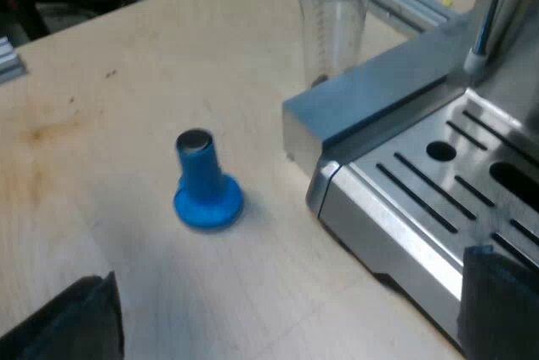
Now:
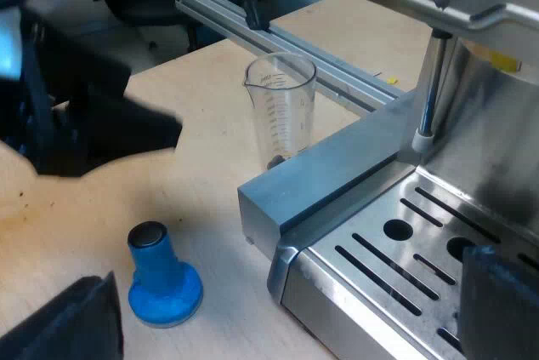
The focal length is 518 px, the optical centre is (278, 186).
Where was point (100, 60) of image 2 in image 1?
out of view
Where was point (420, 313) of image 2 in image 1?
[456, 232]
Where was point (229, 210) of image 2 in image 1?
[271, 128]
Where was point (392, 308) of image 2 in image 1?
[429, 226]
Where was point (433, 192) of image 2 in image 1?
[481, 116]
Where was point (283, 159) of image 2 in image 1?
[328, 78]
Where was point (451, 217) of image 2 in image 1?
[497, 142]
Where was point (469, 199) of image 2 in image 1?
[517, 125]
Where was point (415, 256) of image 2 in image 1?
[456, 178]
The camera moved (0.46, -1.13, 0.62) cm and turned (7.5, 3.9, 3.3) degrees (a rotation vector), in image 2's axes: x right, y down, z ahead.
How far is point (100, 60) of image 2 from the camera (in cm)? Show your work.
Same point in image 1: out of view, so can't triangulate
Depth by eye ≈ 34.6 cm
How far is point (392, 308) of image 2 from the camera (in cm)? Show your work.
Same point in image 1: (429, 226)
Lens distortion: small
Corrected for the turn = (429, 226) rotated by (-7.5, -3.9, -3.3) degrees = (398, 286)
Shift in y = 286 - 308 = -22 px
Pixels from centre = 286 - 186 = 100 px
Depth = (focal length × move down - pixels from centre × move ahead) / shift = (518 × (-1.13) - 100 × 0.62) / (-22) = (-585.34 - 62) / (-22) = -647.34 / (-22) = 29.4 cm
